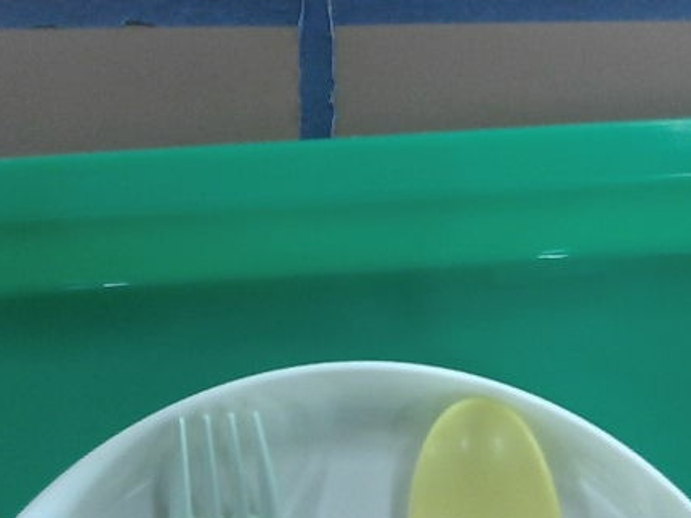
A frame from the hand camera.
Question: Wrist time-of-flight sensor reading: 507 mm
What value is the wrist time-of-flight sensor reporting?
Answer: The wrist time-of-flight sensor is reporting 507 mm.

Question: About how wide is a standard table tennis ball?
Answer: About 40 millimetres

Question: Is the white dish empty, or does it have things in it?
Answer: It has a fork and a yellow spoon in it.

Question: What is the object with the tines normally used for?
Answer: Picking up food to eat

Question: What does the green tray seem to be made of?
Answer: It seems to be made of plastic.

Question: What distance separates the spot at (581,355) from the camera (cm)?
Answer: 17.9

Question: Depth reading at the spoon bowl at pixel (484,517) (cm)?
Answer: 15.6

Question: The spot at (15,465) — depth (cm)?
Answer: 18.1

